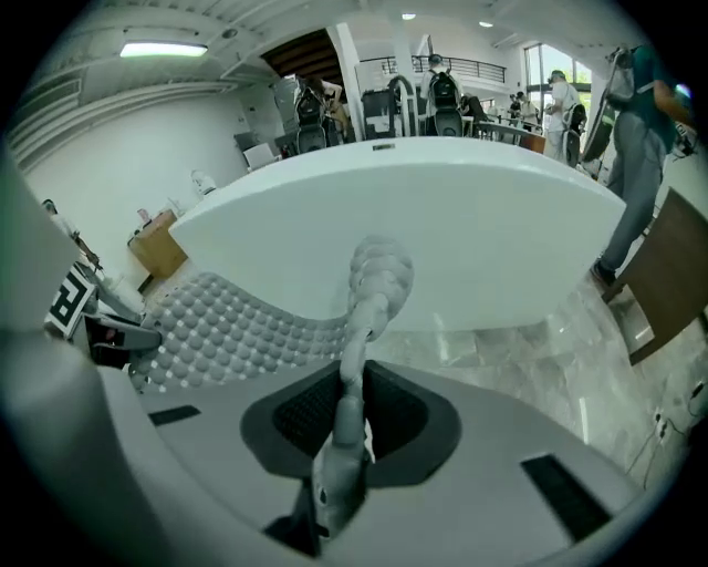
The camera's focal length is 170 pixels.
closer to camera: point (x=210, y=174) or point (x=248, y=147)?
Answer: point (x=210, y=174)
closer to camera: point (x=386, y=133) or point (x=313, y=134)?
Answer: point (x=313, y=134)
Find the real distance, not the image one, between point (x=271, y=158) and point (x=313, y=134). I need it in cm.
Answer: ~149 cm
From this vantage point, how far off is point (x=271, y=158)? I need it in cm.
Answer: ~237 cm
